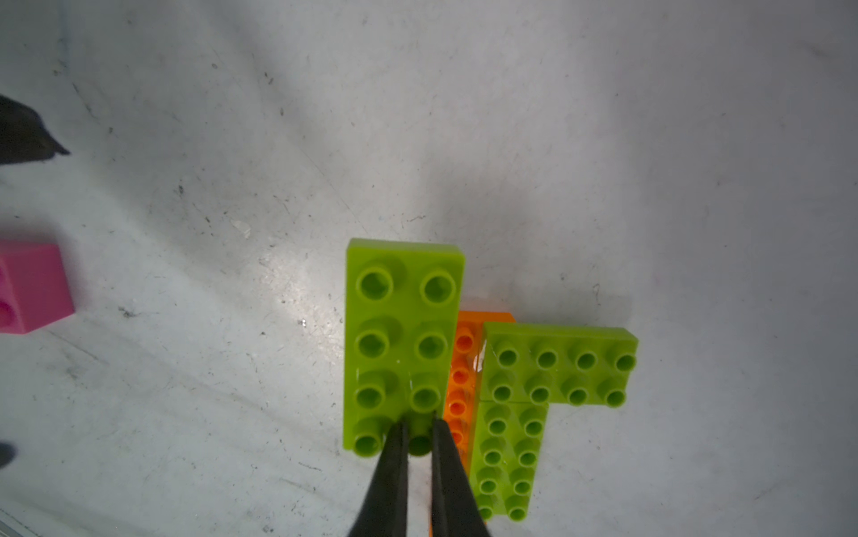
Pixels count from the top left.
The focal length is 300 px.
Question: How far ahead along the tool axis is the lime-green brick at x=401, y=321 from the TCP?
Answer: ~0.9 centimetres

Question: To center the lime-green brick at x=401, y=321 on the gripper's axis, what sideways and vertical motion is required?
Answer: left by 0.6 centimetres, then up by 3.7 centimetres

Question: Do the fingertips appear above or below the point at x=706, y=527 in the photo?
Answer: above

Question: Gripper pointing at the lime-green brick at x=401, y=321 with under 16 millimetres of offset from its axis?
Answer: no

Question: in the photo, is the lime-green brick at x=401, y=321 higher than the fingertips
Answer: yes

